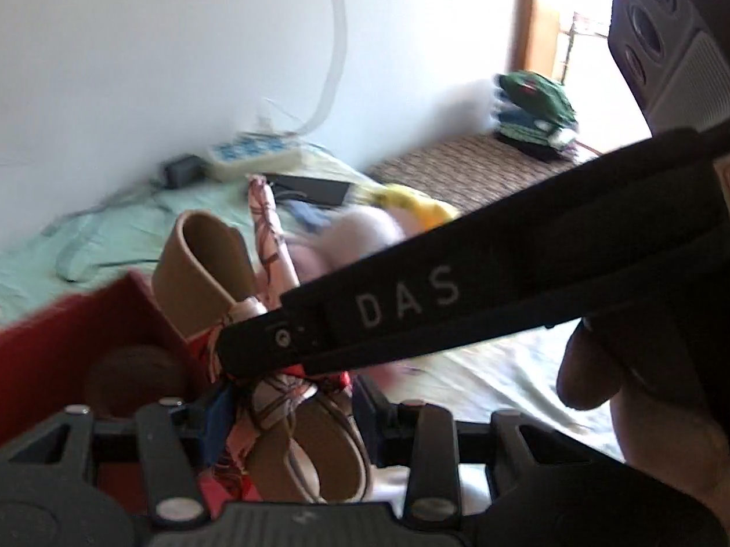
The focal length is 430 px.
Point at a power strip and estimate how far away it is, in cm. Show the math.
Position in the image: (254, 153)
Opposite edges: (207, 163), (301, 144)
Apparent size = √((301 − 207)² + (163 − 144)²) = 96 px
Real size ≈ 16.3 cm
Depth = focal length × real size / apparent size = 430 × 16.3 / 96 = 73.0 cm
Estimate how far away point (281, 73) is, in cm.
75.4
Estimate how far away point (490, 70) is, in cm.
113.8
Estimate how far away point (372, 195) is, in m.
0.46
